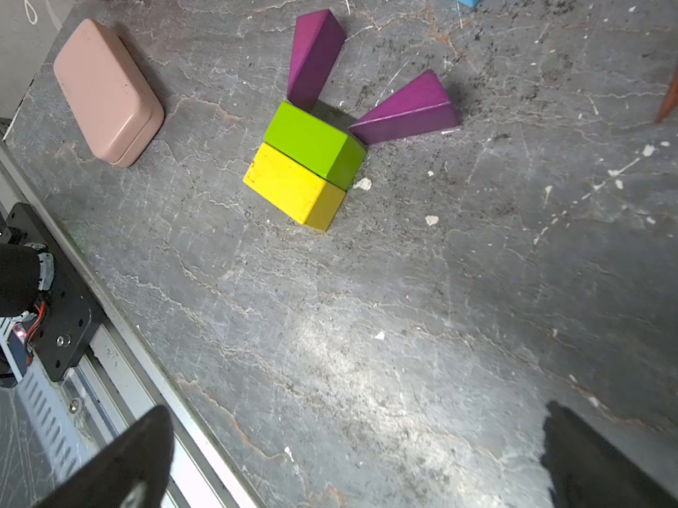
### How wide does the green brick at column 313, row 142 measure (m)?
About 0.029 m, judging by the image.

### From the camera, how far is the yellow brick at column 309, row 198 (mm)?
230 mm.

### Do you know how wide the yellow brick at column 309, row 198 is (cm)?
Around 2.9 cm, I'd say.

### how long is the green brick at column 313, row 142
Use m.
That's around 0.066 m.

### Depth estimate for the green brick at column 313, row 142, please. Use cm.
23.8 cm from the camera.

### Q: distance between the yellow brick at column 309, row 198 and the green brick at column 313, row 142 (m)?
About 0.034 m, straight-line.

